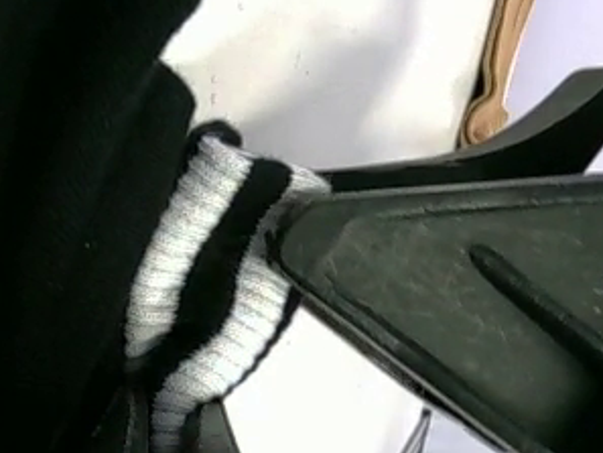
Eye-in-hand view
real distance the surface at 19,340 to the surface at 116,196: 0.032 metres
the surface at 202,161 depth: 0.155 metres
depth reading for the surface at 19,340: 0.126 metres
the surface at 571,263 range from camera: 0.149 metres
camera depth of the surface at 116,196: 0.142 metres
the surface at 595,305 distance from viewpoint: 0.152 metres
